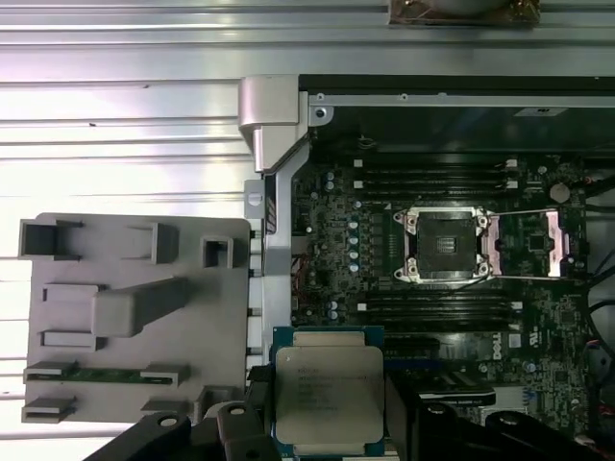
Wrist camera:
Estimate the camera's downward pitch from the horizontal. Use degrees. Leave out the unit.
86
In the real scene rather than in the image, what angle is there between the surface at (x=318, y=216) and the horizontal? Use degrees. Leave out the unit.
1
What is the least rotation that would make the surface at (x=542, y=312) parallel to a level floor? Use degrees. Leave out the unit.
1
